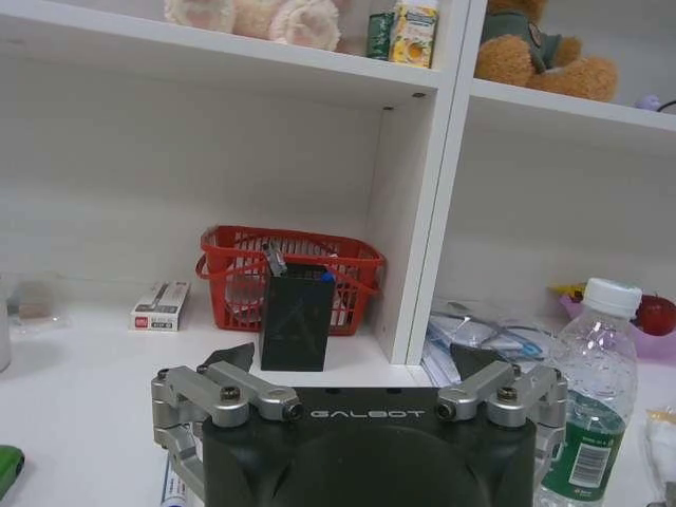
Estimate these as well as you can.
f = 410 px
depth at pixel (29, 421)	330 millimeters
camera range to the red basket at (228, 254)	503 millimeters
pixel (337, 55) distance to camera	424 millimeters
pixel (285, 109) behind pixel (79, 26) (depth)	265 millimeters
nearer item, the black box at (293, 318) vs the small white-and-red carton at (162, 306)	the black box
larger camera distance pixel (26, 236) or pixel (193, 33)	pixel (26, 236)
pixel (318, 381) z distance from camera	451 millimeters
